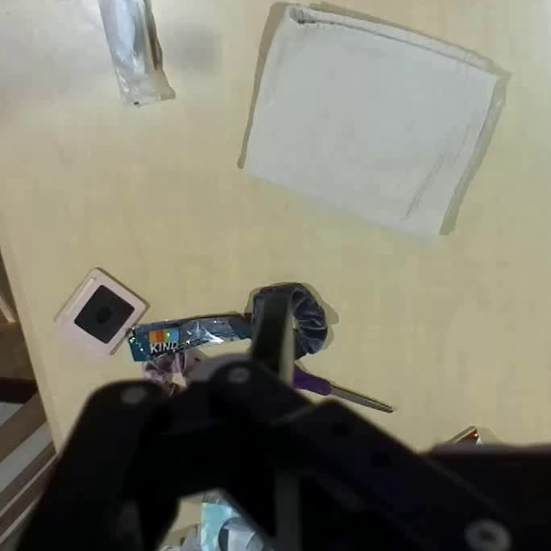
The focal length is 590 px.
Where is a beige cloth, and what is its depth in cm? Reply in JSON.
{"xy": [379, 101], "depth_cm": 58.7}
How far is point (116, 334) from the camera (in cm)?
76.6
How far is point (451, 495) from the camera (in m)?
0.076
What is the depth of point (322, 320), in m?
0.705
